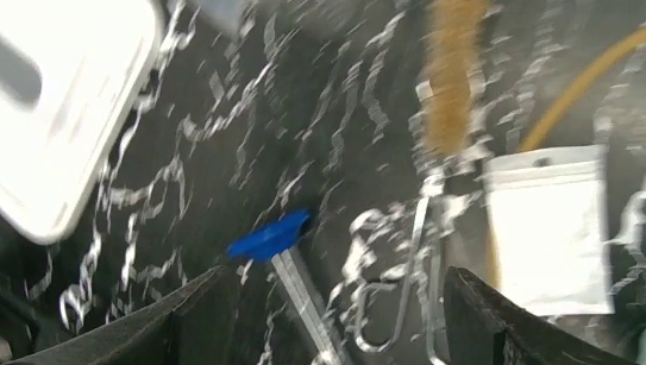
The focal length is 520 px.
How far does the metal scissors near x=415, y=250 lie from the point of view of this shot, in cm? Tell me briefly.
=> The estimated depth of the metal scissors near x=415, y=250 from the camera is 31.4 centimetres.
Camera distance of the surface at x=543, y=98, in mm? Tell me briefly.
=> The distance between the lens and the surface at x=543, y=98 is 278 millimetres.
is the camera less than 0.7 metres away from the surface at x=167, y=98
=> yes
